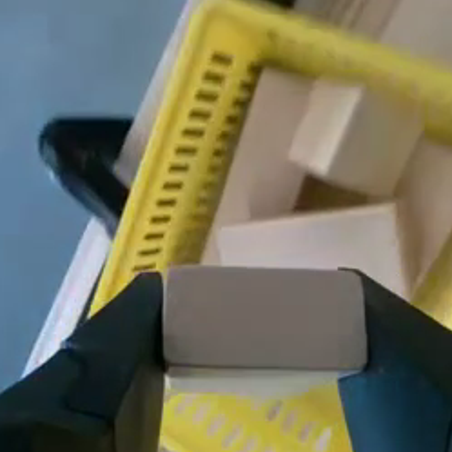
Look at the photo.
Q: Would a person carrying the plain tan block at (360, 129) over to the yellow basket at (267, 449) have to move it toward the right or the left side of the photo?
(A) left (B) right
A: A
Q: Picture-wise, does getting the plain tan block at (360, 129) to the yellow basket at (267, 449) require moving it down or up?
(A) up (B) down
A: B
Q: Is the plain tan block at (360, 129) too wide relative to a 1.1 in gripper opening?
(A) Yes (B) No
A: A
